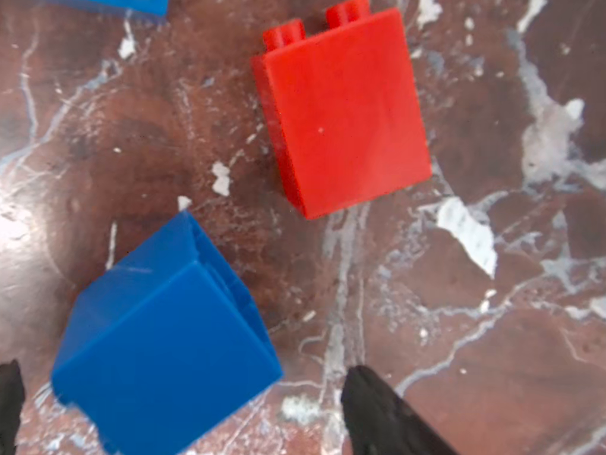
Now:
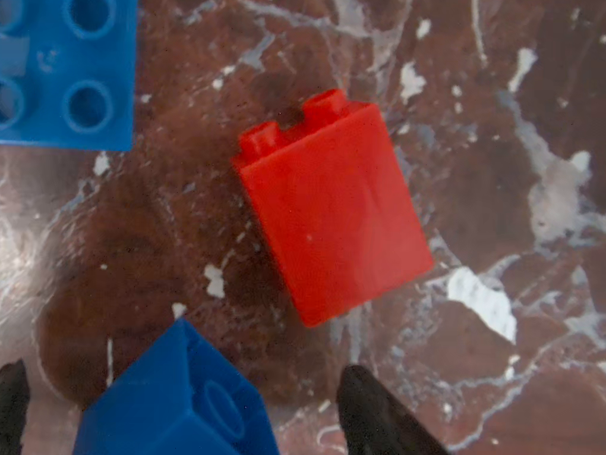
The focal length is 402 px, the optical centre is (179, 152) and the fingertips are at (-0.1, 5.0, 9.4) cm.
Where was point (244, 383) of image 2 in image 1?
[238, 281]
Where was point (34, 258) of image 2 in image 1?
[51, 132]
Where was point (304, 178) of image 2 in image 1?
[322, 71]
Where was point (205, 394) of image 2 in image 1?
[208, 261]
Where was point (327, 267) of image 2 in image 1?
[332, 162]
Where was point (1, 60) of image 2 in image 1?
out of view
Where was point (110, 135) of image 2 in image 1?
out of view
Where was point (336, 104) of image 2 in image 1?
[360, 7]
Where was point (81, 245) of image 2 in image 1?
[97, 126]
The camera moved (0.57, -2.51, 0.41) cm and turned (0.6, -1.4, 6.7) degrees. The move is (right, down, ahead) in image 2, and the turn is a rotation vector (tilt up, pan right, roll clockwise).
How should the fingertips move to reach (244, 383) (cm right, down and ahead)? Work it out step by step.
Match in image 1: (238, 281)
Lens distortion: small
Without the rotation = (238, 281) rotated by (-0.6, 1.4, -6.7) degrees = (263, 278)
Shift in y = 278 - 383 = -105 px
Pixels from centre = 278 - 152 = 126 px
Depth = (focal length · move down - pixels from centre · move ahead) / shift = (402 · (-2.51) - 126 · 0.41) / (-105) = (-1009.02 - 51.66) / (-105) = -1060.68 / (-105) = 10.1 cm
Right of the camera ≈ 1.6 cm
Down from the camera ≈ 5.4 cm
Offset = (right, down, depth) - fingertips = (1.6, 5.4, 10.1) - (-0.1, 5.0, 9.4) = (1.7, 0.4, 0.7) cm
Between the fingers? yes
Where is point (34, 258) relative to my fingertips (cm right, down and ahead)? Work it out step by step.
Match in image 1: (51, 132)
Lens distortion: small
Without the rotation = (51, 132) rotated by (-0.6, 1.4, -6.7) degrees = (61, 151)
Shift in y = 151 - 258 = -107 px
Pixels from centre = 151 - 152 = -1 px
Depth = (focal length · move down - pixels from centre · move ahead) / shift = (402 · (-2.51) - (-1) · 0.41) / (-107) = (-1009.02 - (-0.41)) / (-107) = -1008.61 / (-107) = 9.4 cm
Right of the camera ≈ -3.4 cm
Down from the camera ≈ 2.3 cm
Offset = (right, down, depth) - fingertips = (-3.4, 2.3, 9.4) - (-0.1, 5.0, 9.4) = (-3.3, -2.7, 0.0) cm
Between the fingers? no
